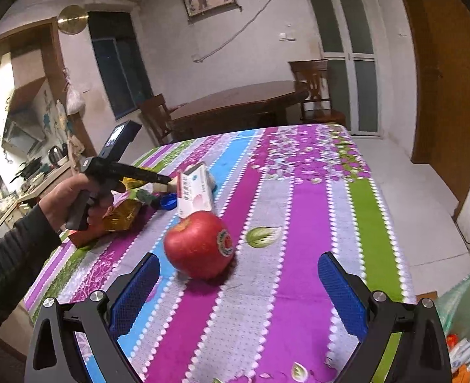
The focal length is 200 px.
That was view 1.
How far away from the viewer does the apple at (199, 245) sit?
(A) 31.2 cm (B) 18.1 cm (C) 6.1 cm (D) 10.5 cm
B
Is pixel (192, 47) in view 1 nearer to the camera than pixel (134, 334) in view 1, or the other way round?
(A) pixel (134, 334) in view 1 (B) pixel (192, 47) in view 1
A
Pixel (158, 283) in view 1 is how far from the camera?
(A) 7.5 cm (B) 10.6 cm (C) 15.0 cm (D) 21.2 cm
D
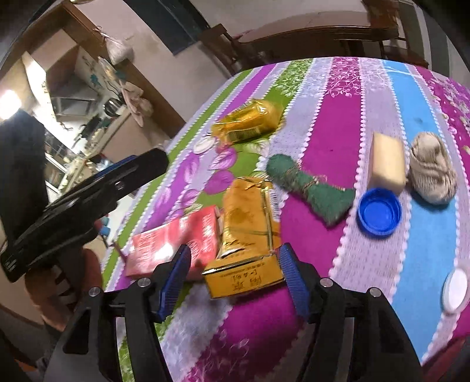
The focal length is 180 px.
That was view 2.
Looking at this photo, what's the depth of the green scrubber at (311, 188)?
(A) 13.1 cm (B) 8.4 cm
A
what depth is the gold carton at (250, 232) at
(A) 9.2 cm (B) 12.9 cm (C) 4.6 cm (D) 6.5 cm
B
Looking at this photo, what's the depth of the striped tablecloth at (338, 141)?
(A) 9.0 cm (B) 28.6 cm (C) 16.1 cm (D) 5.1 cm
C
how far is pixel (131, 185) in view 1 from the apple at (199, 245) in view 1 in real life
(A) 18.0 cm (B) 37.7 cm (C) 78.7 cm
B
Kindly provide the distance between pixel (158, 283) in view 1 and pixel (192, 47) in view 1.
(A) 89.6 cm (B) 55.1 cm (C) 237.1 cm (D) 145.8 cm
C
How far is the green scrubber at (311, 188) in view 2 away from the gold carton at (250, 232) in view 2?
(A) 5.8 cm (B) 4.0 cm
A
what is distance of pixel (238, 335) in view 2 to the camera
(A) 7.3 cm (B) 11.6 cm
B
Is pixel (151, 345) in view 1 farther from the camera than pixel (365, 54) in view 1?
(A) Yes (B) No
B
